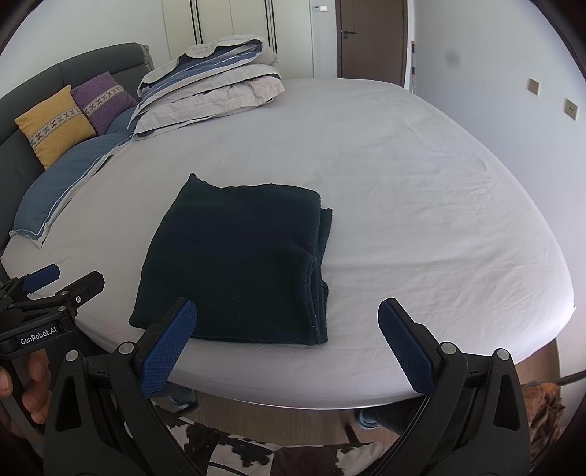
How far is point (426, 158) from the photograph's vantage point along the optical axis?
46.5 cm

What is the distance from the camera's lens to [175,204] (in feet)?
1.137

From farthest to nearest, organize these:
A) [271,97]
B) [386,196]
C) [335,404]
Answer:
[271,97] > [386,196] > [335,404]

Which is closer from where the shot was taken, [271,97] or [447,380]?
[447,380]

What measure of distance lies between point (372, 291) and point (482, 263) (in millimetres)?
203

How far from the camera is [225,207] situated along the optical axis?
0.312 metres

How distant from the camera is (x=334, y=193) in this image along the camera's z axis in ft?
1.293

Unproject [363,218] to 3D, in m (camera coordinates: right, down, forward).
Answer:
(0.122, -0.031, 0.347)

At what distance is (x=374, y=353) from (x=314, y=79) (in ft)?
4.929

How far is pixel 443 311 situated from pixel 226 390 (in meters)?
0.278

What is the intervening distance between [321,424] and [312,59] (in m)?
2.581

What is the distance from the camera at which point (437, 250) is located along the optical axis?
28.9 cm

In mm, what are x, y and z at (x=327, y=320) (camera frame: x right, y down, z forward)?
(46, 94, 245)

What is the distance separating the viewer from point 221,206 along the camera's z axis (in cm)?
31.5

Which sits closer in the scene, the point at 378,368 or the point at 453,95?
the point at 378,368

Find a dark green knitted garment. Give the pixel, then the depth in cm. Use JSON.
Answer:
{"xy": [238, 263], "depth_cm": 25.5}

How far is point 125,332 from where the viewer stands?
23.9 cm

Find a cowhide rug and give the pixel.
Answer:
(256, 454)

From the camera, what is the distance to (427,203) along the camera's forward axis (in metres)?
0.358
